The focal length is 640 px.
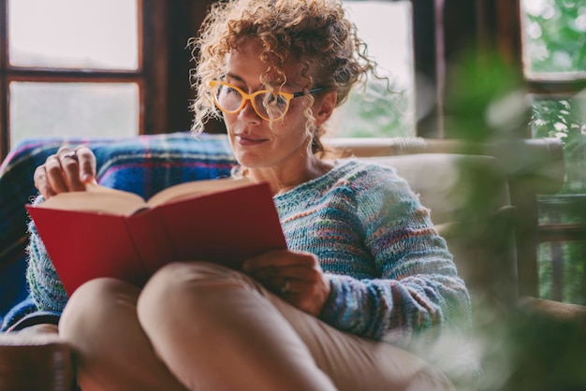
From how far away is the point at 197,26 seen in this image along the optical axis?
2.05 metres

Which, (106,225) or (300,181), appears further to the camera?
(300,181)

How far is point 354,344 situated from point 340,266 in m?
0.26

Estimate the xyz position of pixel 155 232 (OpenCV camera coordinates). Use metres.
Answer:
(-0.19, 0.05, 0.87)

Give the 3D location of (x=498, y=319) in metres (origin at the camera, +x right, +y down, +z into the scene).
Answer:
(0.11, 0.07, 0.35)

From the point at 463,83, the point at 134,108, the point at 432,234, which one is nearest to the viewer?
the point at 463,83

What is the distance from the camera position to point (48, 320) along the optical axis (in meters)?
1.23

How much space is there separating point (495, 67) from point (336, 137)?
1.72m

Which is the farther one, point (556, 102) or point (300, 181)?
point (300, 181)

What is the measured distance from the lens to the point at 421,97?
222cm

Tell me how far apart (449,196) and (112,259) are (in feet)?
2.33

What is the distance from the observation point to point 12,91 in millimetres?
1970

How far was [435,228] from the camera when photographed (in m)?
1.19

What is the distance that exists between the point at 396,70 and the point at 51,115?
1.18m

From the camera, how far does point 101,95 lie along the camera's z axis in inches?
80.3

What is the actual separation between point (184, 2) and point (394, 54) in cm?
75

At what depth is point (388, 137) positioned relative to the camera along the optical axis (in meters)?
2.21

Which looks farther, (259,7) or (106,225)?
(259,7)

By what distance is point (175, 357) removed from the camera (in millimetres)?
827

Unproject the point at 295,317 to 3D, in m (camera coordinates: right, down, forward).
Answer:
(0.00, 0.17, 0.91)

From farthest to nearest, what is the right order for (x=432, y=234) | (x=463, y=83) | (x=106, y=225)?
(x=432, y=234) > (x=106, y=225) > (x=463, y=83)

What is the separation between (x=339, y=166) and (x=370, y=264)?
260mm

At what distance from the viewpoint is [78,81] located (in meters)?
2.02
